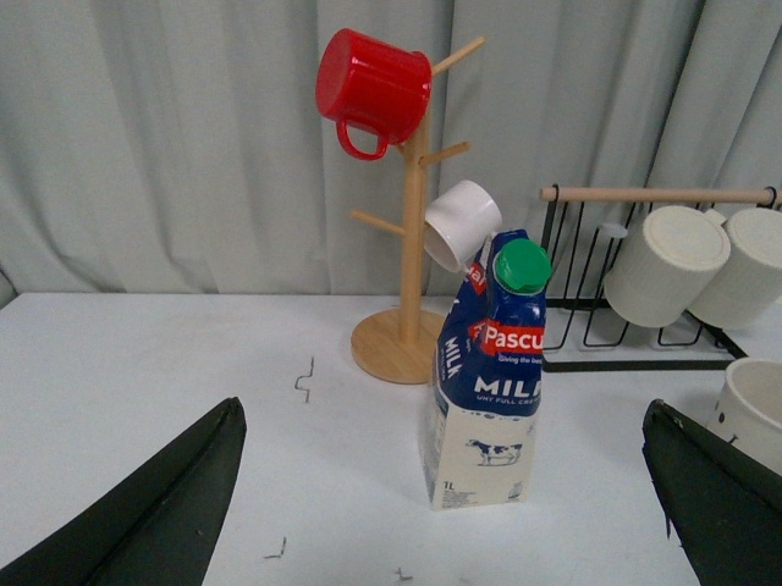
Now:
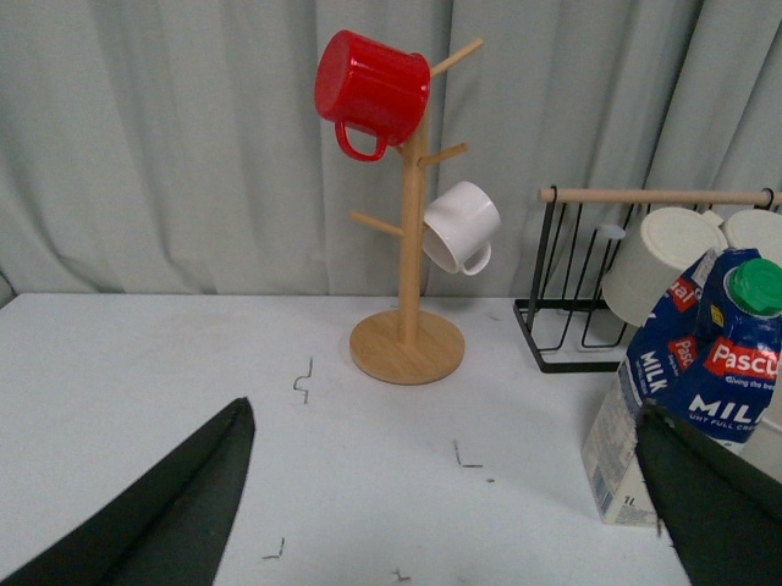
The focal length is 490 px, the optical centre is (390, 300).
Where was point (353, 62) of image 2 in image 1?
[355, 61]
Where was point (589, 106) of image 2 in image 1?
[591, 105]
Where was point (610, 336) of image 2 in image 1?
[612, 335]
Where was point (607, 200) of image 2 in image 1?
[609, 199]
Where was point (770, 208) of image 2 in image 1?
[773, 206]
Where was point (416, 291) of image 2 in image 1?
[417, 290]
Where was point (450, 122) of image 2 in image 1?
[451, 121]
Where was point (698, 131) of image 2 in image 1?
[700, 129]
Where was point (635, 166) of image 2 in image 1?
[637, 165]
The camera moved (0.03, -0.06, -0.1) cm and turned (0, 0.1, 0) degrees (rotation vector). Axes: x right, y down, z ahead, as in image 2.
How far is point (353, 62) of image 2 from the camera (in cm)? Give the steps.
Match in image 1: (355, 61)
Lens distortion: small
Corrected for the turn = (355, 61) rotated by (0, -0.1, 0) degrees = (354, 61)
Parallax in x = 354 - 353 = 1 px, too small to triangulate
Estimated depth: about 34.5 cm
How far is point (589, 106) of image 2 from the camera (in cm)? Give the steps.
Match in image 1: (591, 105)
Lens distortion: small
Corrected for the turn = (591, 105) rotated by (0, -0.1, 0) degrees = (590, 105)
Parallax in x = 590 - 589 = 1 px, too small to triangulate
Estimated depth: about 50.0 cm
